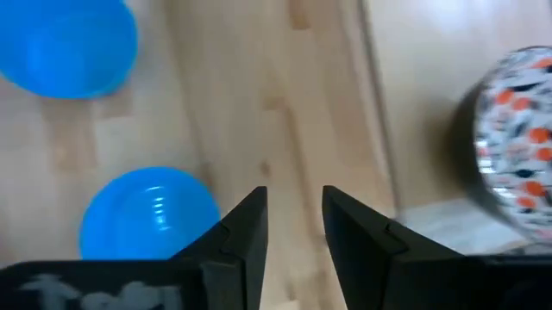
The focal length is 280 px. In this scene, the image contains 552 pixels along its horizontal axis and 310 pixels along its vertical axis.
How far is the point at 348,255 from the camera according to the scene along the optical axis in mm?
86

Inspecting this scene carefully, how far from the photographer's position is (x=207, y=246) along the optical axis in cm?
6.2

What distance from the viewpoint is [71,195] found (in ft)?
0.91

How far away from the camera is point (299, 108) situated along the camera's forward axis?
34.6 centimetres

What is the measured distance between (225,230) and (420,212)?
0.37m

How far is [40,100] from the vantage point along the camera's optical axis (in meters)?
0.28

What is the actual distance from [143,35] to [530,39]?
579 mm

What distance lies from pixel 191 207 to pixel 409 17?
0.39 meters

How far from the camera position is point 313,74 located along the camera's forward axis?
35.4 centimetres

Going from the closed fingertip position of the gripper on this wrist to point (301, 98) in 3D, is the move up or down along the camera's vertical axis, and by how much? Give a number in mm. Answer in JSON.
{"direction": "up", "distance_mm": 88}

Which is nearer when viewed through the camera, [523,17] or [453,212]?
[453,212]

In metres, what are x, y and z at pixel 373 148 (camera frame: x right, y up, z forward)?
(0.128, 0.008, 0.366)

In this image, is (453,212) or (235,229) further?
(453,212)

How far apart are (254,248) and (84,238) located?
0.781 feet

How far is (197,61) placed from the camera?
32.1 cm

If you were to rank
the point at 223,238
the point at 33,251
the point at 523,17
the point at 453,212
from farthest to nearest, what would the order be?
the point at 523,17 → the point at 453,212 → the point at 33,251 → the point at 223,238

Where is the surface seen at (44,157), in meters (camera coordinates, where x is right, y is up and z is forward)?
(-0.229, -0.003, 0.276)

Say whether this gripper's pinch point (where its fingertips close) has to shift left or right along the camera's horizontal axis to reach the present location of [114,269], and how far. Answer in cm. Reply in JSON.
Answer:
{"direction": "left", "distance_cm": 3.0}

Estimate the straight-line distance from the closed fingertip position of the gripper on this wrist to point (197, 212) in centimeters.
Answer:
22.1

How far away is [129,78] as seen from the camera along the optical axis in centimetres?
30.2

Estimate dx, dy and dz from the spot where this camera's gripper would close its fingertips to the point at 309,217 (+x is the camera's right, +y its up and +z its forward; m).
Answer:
(0.030, -0.057, 0.227)

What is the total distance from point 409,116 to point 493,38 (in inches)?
8.20

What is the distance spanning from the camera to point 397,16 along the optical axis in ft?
1.29

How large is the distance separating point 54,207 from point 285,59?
29.5cm

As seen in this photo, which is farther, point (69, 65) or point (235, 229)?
point (69, 65)

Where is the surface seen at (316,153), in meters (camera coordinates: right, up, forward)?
(0.051, 0.001, 0.346)

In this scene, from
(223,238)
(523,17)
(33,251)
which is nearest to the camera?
(223,238)
